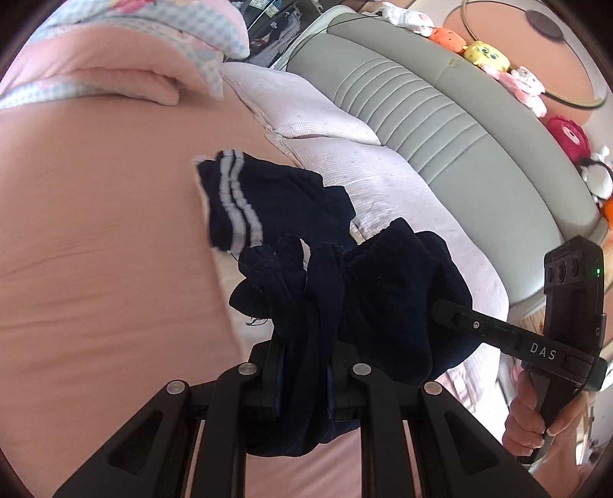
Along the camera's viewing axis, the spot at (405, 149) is 24.9 inches out.
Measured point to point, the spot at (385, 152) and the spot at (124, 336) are 27.7 inches apart.
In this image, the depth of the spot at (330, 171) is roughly 17.6 inches.
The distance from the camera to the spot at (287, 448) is 3.0 inches.
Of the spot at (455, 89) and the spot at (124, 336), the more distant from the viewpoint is the spot at (455, 89).
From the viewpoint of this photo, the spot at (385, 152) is 23.7 inches away.
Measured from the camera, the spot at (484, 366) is 11.4 inches away.
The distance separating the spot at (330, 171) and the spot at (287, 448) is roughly 17.8 inches.
